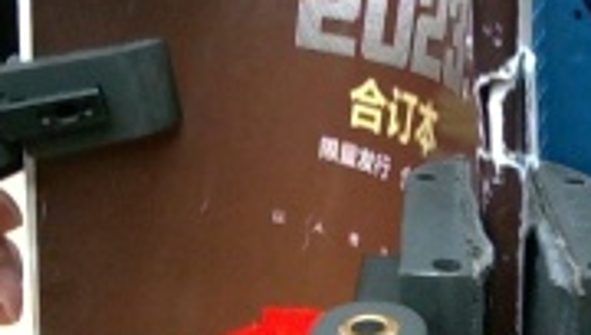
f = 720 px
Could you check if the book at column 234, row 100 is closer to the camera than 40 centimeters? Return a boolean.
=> true
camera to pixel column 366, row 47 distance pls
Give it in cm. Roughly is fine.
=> 17 centimeters or so.
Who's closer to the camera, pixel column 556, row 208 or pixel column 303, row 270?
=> Pixel column 556, row 208 is in front.
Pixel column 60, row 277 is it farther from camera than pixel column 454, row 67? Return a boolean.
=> true
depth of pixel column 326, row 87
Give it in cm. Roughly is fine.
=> Its depth is about 18 centimeters.
